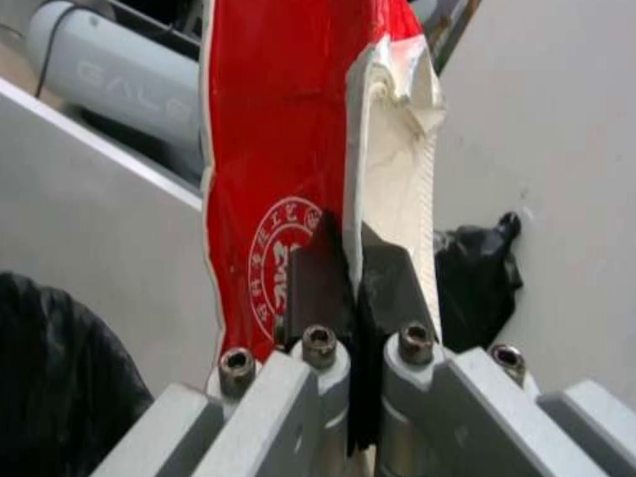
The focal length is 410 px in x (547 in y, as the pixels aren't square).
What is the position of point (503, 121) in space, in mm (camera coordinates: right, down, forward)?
(626, -299, 1412)

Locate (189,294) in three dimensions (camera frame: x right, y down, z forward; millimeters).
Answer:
(-184, 60, 580)

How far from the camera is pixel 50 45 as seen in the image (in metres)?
0.699

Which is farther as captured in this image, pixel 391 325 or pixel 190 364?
pixel 190 364

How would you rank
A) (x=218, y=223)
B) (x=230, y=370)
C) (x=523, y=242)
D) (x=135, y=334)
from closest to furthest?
(x=230, y=370), (x=218, y=223), (x=135, y=334), (x=523, y=242)

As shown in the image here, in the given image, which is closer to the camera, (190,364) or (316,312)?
(316,312)

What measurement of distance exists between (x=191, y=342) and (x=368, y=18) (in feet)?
1.833

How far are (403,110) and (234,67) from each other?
0.057m

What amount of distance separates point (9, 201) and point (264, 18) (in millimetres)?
491

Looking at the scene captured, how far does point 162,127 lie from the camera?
818 millimetres

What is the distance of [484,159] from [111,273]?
4.111 ft

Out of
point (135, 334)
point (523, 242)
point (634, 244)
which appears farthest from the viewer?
point (523, 242)

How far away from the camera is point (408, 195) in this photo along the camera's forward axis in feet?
0.463

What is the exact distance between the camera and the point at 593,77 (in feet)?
3.885

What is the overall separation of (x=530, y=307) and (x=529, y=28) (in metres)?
0.757

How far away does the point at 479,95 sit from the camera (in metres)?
1.536

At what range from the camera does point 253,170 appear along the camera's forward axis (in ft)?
0.459

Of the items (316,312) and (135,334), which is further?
(135,334)

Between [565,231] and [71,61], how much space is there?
120.0cm

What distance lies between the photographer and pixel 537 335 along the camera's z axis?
1.091 metres

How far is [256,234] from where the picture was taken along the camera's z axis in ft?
0.456

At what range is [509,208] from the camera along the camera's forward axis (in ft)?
4.229

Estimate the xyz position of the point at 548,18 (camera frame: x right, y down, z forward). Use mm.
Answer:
(759, -543, 1375)
